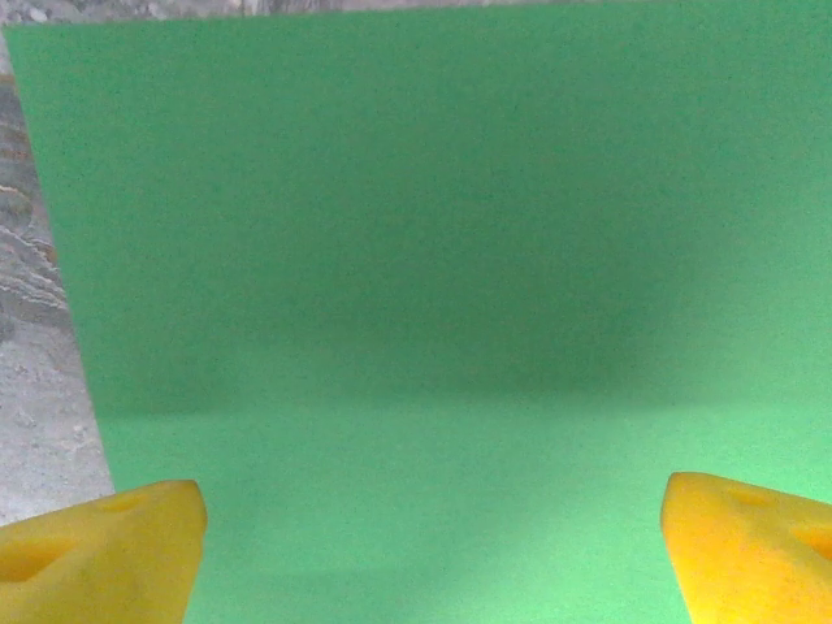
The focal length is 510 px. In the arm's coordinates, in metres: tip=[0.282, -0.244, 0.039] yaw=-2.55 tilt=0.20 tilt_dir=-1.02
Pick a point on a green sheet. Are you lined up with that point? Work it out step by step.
Green sheet: pixel (425, 280)
Going straight down, the gripper lands at: (428, 440)
Error right in the picture ≈ -0.001 m
Error up in the picture ≈ 0.038 m
Picture right, in the arm's axes = (cos(yaw), sin(yaw)) = (cos(-2.55), sin(-2.55)) = (-0.830, -0.558)
Picture up, in the arm's axes = (-sin(yaw), cos(yaw)) = (0.558, -0.830)
Move = error right × picture right + error up × picture up = -0.001 × (-0.830, -0.558) + 0.038 × (0.558, -0.830) = (0.022, -0.031) m
New position = tip + move = (0.282, -0.244) + (0.022, -0.031) = (0.304, -0.275) m
Length of the move = √(0.022² + (-0.031)²) = 0.038 m
Lined up (within 0.02 m)? 0.038 ≥ 0.02, so no
